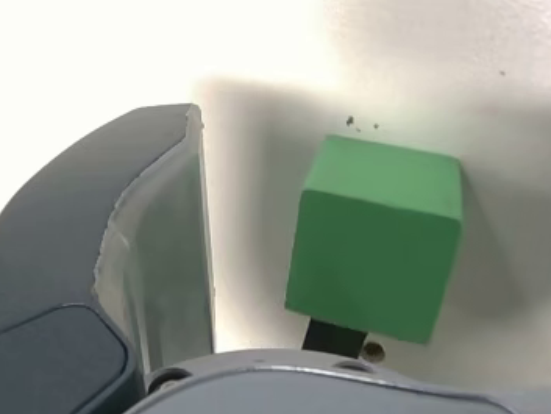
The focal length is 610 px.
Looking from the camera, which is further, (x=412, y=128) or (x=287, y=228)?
(x=287, y=228)

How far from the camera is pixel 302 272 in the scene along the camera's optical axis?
16.6cm

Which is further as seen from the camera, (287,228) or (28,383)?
(287,228)

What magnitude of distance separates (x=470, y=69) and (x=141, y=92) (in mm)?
102

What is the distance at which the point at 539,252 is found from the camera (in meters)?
0.20

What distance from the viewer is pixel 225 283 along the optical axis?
22.8cm

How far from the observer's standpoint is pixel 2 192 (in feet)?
0.77

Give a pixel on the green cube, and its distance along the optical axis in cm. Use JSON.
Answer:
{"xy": [376, 236], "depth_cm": 15.7}

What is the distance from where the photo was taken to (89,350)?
0.223 ft

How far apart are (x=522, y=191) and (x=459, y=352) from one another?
6.3 centimetres

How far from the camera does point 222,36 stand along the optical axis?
0.18m

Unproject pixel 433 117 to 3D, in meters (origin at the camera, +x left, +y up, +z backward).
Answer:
(-0.045, 0.026, -0.183)

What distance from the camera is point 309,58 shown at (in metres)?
0.18

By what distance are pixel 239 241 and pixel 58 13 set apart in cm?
10.0

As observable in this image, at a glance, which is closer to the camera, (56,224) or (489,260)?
(56,224)

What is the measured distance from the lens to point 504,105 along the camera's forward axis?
0.18m

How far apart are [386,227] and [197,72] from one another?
0.262 ft

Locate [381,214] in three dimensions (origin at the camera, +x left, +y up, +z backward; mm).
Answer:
(-25, -2, -154)
